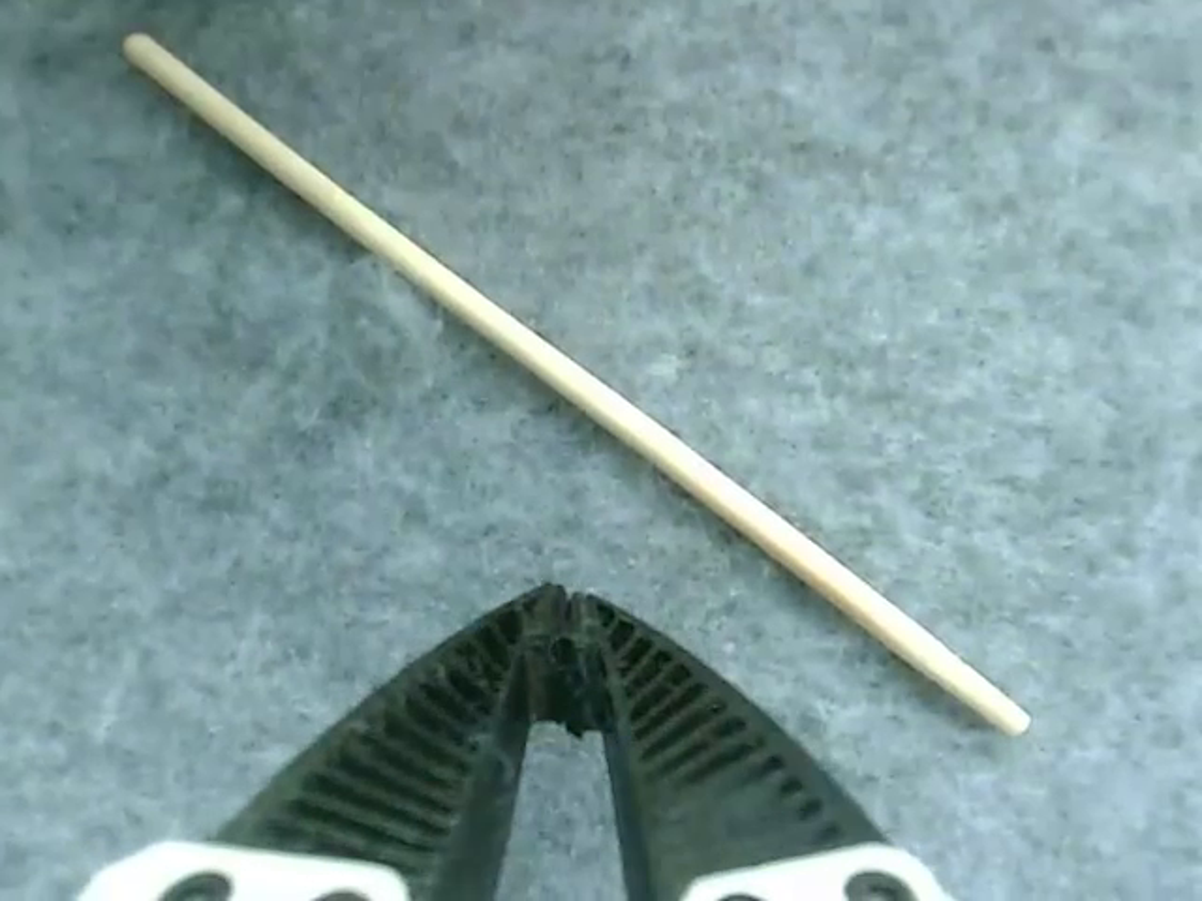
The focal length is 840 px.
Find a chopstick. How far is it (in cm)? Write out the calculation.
Pixel: (564, 376)
Opposite edges: (127, 40), (1025, 729)
Size in the image = √((1025 − 127)² + (729 − 40)²) = 1132 px
True size ≈ 19.7 cm
Distance = focal length × true size ÷ size in the image = 840 × 19.7 ÷ 1132 = 14.6 cm
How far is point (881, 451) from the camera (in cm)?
14.1
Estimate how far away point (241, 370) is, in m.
0.148
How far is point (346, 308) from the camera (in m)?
0.149
